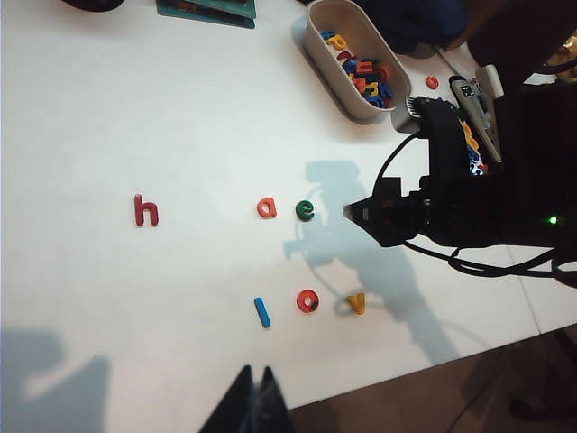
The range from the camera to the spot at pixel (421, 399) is 48 inches.
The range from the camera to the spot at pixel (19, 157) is 15 inches.
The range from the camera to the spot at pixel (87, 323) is 14 inches.
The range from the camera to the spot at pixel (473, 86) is 28 inches.
